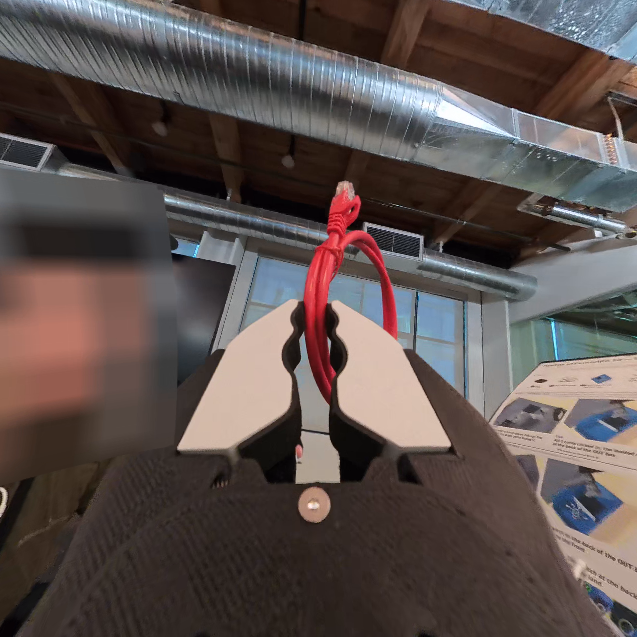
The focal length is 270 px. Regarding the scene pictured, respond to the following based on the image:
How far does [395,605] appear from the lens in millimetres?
39

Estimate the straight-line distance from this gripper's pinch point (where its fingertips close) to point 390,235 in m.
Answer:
2.942

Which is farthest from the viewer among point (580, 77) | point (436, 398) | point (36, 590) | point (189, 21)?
point (580, 77)

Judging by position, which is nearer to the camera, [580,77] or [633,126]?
[580,77]

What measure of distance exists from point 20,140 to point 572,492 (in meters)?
4.207

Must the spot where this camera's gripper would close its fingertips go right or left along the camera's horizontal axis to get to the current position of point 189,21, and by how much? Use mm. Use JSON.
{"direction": "left", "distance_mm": 674}

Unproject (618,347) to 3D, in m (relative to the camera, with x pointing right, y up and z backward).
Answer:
(4.489, -0.435, -4.002)

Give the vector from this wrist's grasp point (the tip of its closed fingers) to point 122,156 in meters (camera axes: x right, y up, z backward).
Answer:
(-2.090, 1.717, -2.704)

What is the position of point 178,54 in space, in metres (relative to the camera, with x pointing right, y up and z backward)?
(-0.767, 1.450, -1.466)

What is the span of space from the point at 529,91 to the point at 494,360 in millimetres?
2673

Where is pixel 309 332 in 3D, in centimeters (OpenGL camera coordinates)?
(-0.4, -0.7, -12.9)

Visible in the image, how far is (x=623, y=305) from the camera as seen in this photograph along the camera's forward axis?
9.972ft

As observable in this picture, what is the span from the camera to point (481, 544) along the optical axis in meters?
0.045

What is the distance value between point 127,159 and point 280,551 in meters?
3.987

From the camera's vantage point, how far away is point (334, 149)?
8.673 feet

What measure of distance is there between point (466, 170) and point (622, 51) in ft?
2.464

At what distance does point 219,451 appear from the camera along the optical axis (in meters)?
0.063

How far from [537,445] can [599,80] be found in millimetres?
2419

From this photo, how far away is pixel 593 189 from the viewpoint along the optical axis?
1.845 m

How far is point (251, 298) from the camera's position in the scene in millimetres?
3393

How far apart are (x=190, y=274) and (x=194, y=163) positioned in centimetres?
209.2

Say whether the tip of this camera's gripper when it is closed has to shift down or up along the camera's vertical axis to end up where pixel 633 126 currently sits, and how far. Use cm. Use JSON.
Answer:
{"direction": "up", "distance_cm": 144.4}

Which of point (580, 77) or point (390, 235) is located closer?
point (580, 77)

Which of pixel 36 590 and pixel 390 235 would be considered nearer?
pixel 36 590

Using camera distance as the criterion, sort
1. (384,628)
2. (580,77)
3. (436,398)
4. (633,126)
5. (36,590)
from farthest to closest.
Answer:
(633,126)
(580,77)
(36,590)
(436,398)
(384,628)

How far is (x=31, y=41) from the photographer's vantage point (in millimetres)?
1543

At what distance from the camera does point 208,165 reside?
10.060ft
